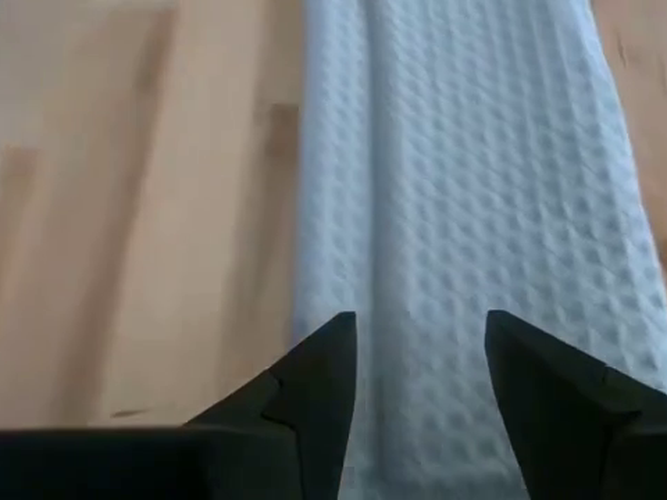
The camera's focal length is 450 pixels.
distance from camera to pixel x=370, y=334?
~13.2 cm.
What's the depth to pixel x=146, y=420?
~14.0 cm.
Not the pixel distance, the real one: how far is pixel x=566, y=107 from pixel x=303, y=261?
~10.1 cm.
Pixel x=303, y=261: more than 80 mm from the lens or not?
Yes.
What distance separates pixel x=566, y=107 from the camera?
~14.6 cm.
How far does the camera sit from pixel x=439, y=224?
~14.0 cm.
